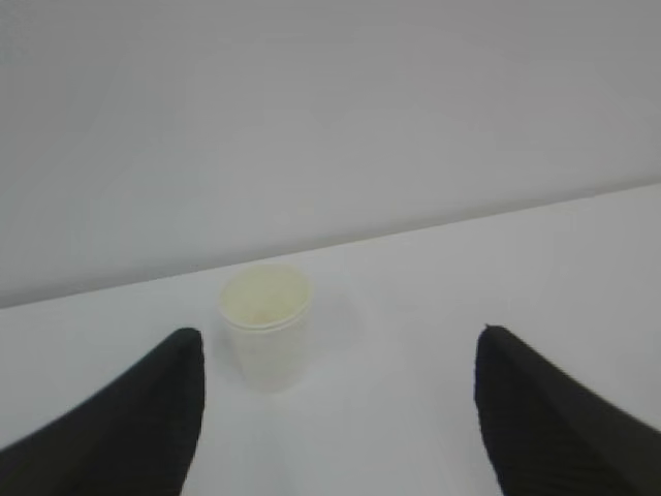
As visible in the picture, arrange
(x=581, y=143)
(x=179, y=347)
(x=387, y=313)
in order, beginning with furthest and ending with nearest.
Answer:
1. (x=581, y=143)
2. (x=387, y=313)
3. (x=179, y=347)

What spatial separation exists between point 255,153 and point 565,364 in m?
0.33

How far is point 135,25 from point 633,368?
0.48 metres

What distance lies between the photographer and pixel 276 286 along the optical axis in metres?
0.40

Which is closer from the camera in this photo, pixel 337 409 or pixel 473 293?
pixel 337 409

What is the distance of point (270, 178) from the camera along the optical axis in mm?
501

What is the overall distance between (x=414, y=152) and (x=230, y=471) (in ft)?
1.13

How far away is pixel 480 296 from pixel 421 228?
4.59 inches

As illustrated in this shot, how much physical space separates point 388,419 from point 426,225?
27.5cm

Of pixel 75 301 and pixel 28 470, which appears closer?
pixel 28 470

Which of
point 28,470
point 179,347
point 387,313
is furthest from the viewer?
point 387,313

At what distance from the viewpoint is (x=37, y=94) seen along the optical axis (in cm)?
39.8

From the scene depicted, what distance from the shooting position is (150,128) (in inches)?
17.22

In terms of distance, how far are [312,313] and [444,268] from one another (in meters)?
0.15

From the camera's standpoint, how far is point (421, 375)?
16.25 inches

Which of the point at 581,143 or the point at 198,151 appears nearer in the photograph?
the point at 198,151

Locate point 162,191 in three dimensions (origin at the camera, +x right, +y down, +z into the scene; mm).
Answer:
(-158, -37, 478)

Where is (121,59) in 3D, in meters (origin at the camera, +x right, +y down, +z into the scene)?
(-0.162, -0.133, 0.398)

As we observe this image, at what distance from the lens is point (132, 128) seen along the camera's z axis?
43.3 cm

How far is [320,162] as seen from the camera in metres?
0.51

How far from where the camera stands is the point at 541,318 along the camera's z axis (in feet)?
1.52

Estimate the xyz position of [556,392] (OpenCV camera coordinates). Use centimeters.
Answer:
(3.7, 2.6, 8.4)

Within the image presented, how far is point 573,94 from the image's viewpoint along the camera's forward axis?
1.767 ft
